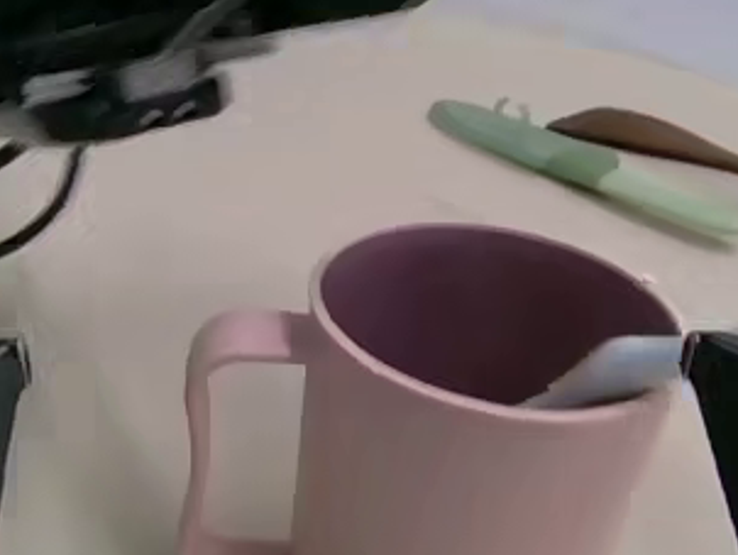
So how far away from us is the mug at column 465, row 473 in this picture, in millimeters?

I'd estimate 184 millimeters.

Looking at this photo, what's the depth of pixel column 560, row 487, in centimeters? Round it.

Maybe 19 centimeters.

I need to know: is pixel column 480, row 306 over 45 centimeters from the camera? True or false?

false

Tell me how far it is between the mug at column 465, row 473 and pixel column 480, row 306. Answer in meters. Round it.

My estimate is 0.07 meters.

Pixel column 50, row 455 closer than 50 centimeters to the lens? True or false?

true

